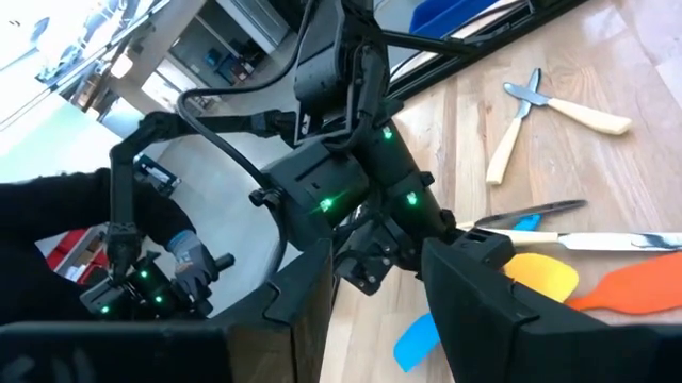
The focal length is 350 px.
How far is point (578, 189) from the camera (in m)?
0.361
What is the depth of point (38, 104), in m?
4.599
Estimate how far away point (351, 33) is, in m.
0.252
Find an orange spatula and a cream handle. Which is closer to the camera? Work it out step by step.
Orange spatula: pixel (637, 288), depth: about 27.3 cm
Cream handle: pixel (610, 123), depth: about 37.0 cm
Compare the depths: 27.3 < 37.0
Closer: orange spatula
